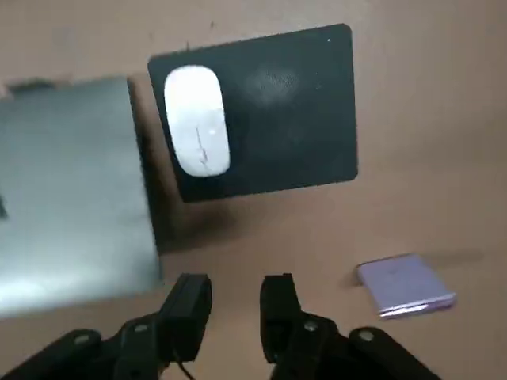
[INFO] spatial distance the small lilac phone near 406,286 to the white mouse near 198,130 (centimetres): 27.4
